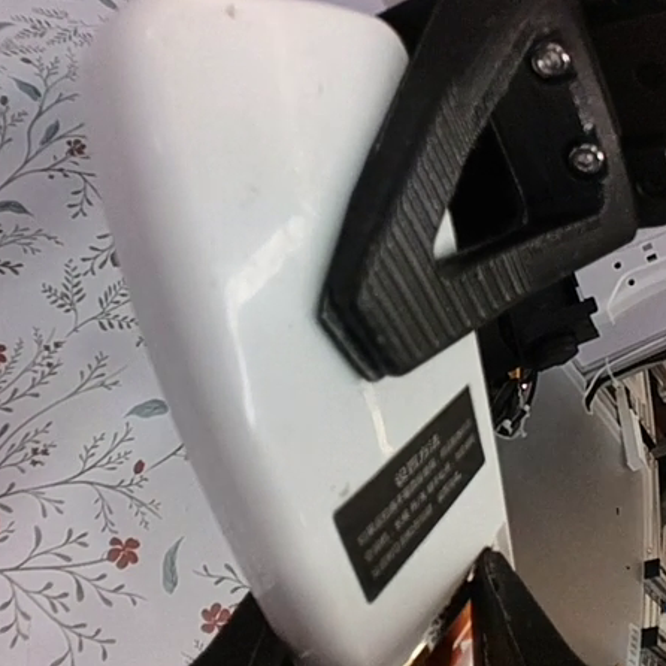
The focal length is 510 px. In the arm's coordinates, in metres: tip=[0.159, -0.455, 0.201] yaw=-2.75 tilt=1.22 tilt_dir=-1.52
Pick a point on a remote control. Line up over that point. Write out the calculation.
Remote control: at (256, 306)
Spot straight below the gripper: (387, 578)
Offset right in the picture ≈ -0.054 m
Offset up in the picture ≈ 0.018 m
Picture right, in the arm's axes = (cos(yaw), sin(yaw)) = (cos(-2.75), sin(-2.75)) = (-0.924, -0.382)
Picture up, in the arm's axes = (-sin(yaw), cos(yaw)) = (0.382, -0.924)
Move = offset right × picture right + offset up × picture up = -0.054 × (-0.924, -0.382) + 0.018 × (0.382, -0.924) = (0.057, 0.004) m
Target = tip + move = (0.159, -0.455) + (0.057, 0.004) = (0.216, -0.451) m
Length of the move = √(0.057² + 0.004²) = 0.057 m
Lined up already (within 0.02 m)? 0.057 ≥ 0.02, so no
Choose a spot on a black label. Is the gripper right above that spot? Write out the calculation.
Black label: at (411, 496)
Spot straight below the gripper: (387, 578)
Offset right in the picture ≈ -0.019 m (measured in the arm's xy plane; from this camera angle, the point appears right of the landing spot)
Offset up in the picture ≈ 0.008 m
Picture right, in the arm's axes = (cos(yaw), sin(yaw)) = (cos(-2.75), sin(-2.75)) = (-0.924, -0.382)
Picture up, in the arm's axes = (-sin(yaw), cos(yaw)) = (0.382, -0.924)
Move = offset right × picture right + offset up × picture up = -0.019 × (-0.924, -0.382) + 0.008 × (0.382, -0.924) = (0.021, 0.000) m
Target = tip + move = (0.159, -0.455) + (0.021, 0.000) = (0.180, -0.455) m
Length of the move = √(0.021² + 0.000²) = 0.021 m
Lined up (within 0.02 m)? 0.021 ≥ 0.02, so no
